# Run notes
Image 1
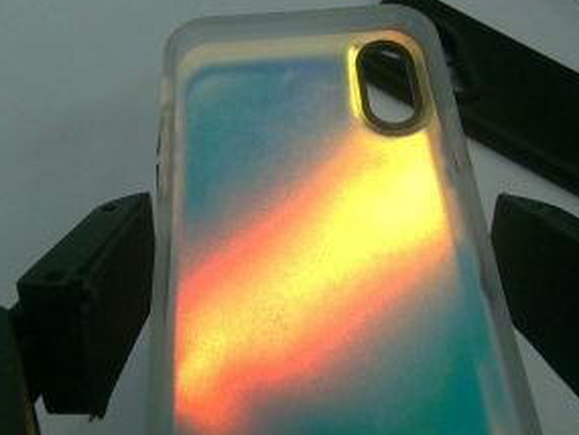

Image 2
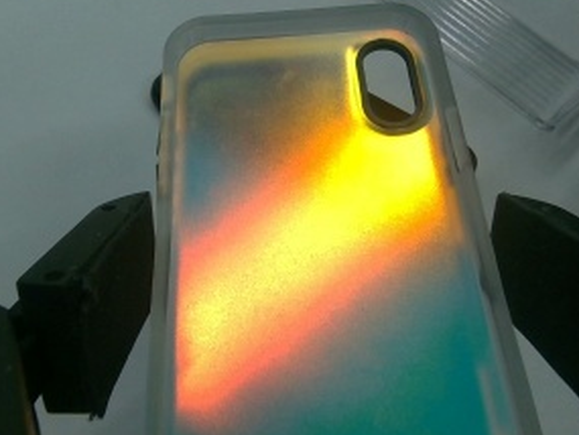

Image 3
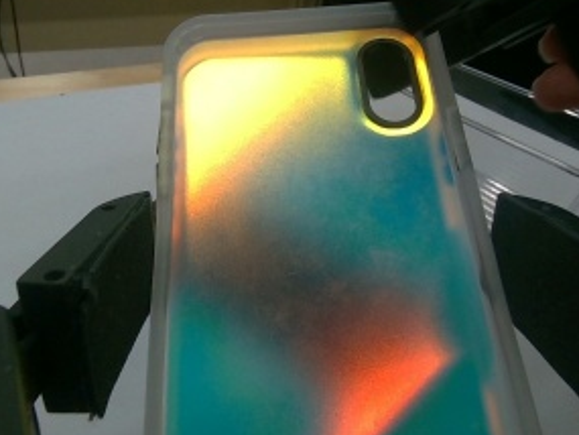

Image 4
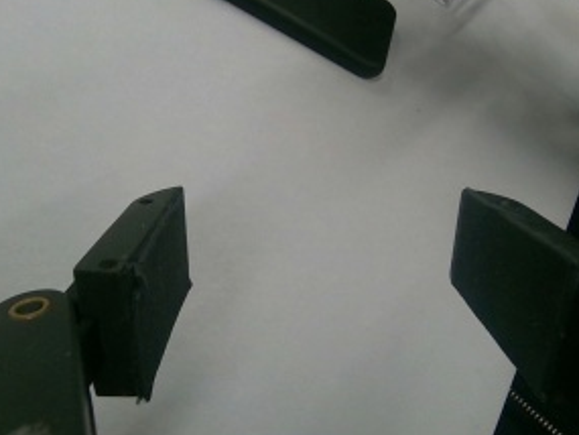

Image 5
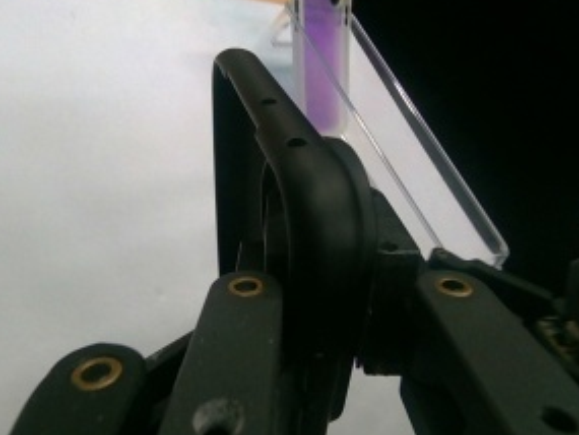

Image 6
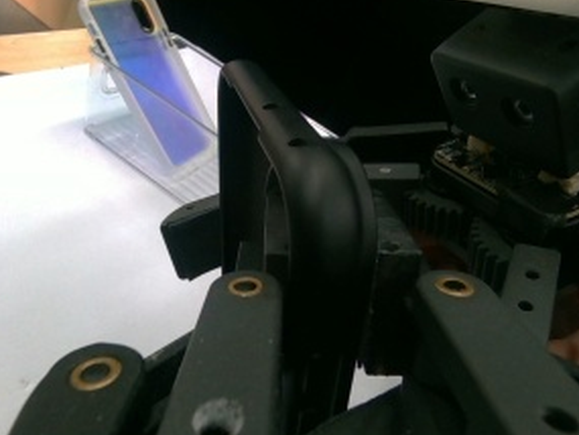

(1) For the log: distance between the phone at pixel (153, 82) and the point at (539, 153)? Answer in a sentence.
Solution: The distance of the phone at pixel (153, 82) from the point at (539, 153) is about 12.2 inches.
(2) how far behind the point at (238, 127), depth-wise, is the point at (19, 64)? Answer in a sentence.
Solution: In this image, the point at (19, 64) is behind the point at (238, 127) by roughly 11.6 inches.
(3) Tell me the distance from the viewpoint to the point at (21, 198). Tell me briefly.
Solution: The point at (21, 198) is at a depth of 11.3 inches.
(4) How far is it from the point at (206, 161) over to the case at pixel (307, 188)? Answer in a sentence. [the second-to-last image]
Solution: distance from the point at (206, 161) to the case at pixel (307, 188) is roughly 9.4 inches
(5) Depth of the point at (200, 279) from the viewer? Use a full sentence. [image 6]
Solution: The distance between the camera and the point at (200, 279) comes out to 11.6 inches.
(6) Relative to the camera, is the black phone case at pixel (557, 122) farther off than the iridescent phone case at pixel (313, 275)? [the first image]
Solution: Yes.
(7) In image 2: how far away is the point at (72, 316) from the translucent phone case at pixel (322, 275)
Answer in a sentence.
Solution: Measured point to point, the translucent phone case at pixel (322, 275) and the point at (72, 316) are 1.7 inches apart.
